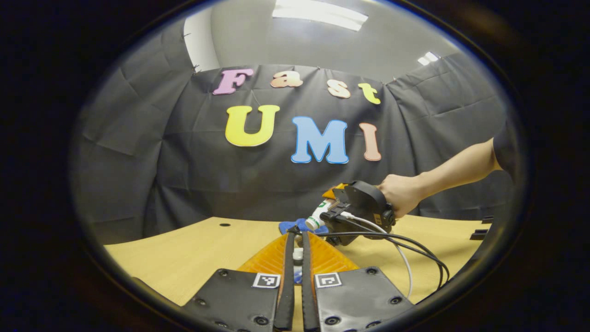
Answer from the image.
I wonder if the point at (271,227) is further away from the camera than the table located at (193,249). Yes
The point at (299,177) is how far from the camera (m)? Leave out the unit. 0.851
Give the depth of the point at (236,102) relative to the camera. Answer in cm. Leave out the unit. 87.8
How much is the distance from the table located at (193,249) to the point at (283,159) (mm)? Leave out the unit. 689
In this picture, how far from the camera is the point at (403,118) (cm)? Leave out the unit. 98.7
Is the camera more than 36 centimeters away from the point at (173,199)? Yes
